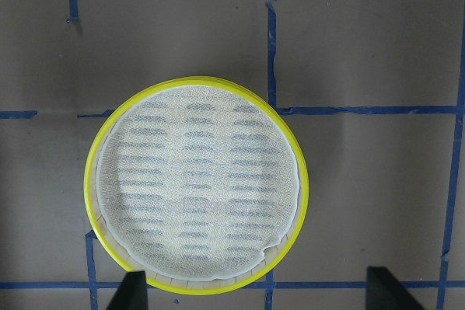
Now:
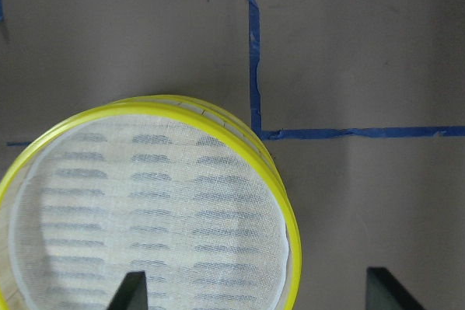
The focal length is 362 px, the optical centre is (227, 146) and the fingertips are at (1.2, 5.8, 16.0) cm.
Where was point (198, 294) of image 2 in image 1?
[232, 223]
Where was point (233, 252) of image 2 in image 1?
[258, 191]
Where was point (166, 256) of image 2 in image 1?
[209, 194]
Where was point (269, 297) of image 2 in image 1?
[284, 223]
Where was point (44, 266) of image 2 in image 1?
[118, 200]
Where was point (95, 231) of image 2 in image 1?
[157, 174]
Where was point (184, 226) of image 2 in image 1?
[223, 171]
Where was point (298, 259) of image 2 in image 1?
[305, 196]
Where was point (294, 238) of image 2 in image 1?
[303, 179]
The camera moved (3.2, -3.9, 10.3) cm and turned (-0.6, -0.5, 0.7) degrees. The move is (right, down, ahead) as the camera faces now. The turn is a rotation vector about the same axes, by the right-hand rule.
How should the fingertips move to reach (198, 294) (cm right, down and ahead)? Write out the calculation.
Match in image 1: (232, 223)
Lens distortion: small
Without the rotation = (232, 223) rotated by (0.6, 0.5, -0.7) degrees = (236, 219)
Disparity in y = 219 - 294 = -75 px
Pixels from centre = 219 - 146 = 73 px
Depth = (focal length * move down - pixels from centre * move ahead) / disparity = (362 * (-3.9) - 73 * 10.3) / (-75) = (-1411.8 - 751.9) / (-75) = -2163.7 / (-75) = 28.8 cm
Right of the camera = (x - centre x) * depth / focal length = (198 - 227) * 28.8 / 362 = -2.3 cm
Down from the camera = (y - centre y) * depth / focal length = (294 - 146) * 28.8 / 362 = 11.8 cm
Offset = (right, down, depth) - fingertips = (-2.3, 11.8, 28.8) - (1.2, 5.8, 16.0) = (-3.5, 6.0, 12.8) cm
Between the fingers? no
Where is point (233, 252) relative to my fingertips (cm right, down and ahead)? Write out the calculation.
Match in image 1: (258, 191)
Lens distortion: small
Without the rotation = (258, 191) rotated by (0.6, 0.5, -0.7) degrees = (262, 187)
Disparity in y = 187 - 252 = -65 px
Pixels from centre = 187 - 146 = 41 px
Depth = (focal length * move down - pixels from centre * move ahead) / disparity = (362 * (-3.9) - 41 * 10.3) / (-65) = (-1411.8 - 422.3) / (-65) = -1834.1 / (-65) = 28.2 cm
Right of the camera = (x - centre x) * depth / focal length = (233 - 227) * 28.2 / 362 = 0.5 cm
Down from the camera = (y - centre y) * depth / focal length = (252 - 146) * 28.2 / 362 = 8.3 cm
Offset = (right, down, depth) - fingertips = (0.5, 8.3, 28.2) - (1.2, 5.8, 16.0) = (-0.7, 2.5, 12.2) cm
Between the fingers? no
